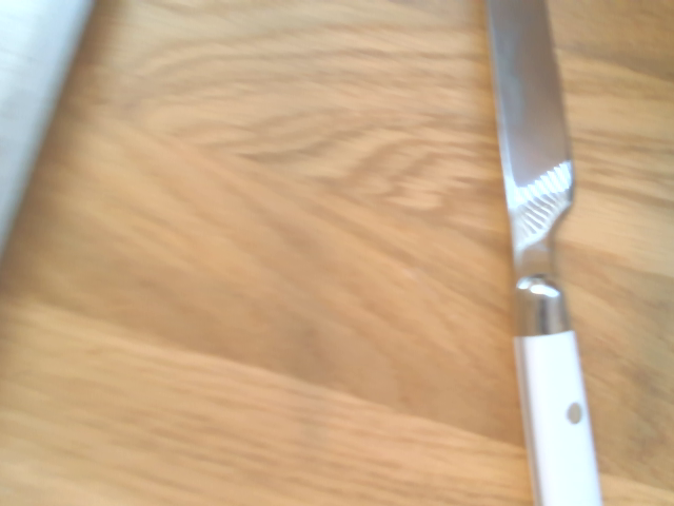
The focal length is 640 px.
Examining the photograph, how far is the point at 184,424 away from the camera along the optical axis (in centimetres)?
16.3

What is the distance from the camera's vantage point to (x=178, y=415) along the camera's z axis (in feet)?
0.536

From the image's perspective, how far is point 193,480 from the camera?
0.163 m

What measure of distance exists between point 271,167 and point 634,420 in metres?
0.112

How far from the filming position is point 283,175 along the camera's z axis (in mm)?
164

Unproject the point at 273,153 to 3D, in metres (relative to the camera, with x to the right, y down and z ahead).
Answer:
(-0.017, -0.024, 0.164)

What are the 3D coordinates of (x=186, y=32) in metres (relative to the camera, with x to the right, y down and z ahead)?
(-0.039, -0.055, 0.165)

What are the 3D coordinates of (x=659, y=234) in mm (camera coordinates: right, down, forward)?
(81, -3, 163)

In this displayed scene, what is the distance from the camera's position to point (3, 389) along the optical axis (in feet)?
0.538

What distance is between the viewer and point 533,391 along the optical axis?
0.510ft

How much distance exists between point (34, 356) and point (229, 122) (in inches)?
3.05

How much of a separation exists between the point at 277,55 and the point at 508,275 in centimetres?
8.2

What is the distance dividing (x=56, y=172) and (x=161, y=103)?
1.26 inches

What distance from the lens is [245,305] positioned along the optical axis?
164mm

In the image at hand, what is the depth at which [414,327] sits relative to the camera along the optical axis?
16.3cm

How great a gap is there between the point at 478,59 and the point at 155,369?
4.50 inches

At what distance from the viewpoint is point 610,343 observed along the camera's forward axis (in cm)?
16.2

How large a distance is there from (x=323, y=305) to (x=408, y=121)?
0.170ft
